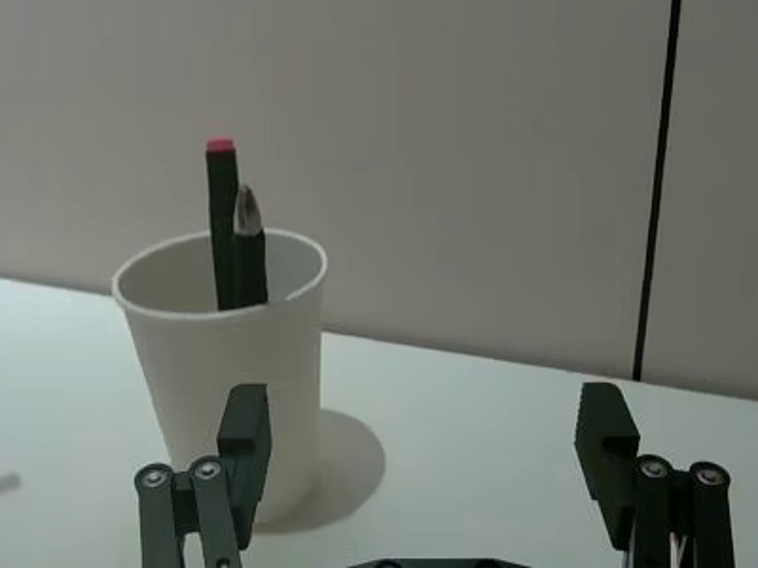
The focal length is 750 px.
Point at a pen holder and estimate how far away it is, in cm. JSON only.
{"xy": [198, 349], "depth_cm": 27.6}
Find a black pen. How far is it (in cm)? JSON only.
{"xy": [249, 222], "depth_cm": 30.3}
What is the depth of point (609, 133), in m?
0.38
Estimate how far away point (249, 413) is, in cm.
16.1
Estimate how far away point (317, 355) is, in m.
0.32
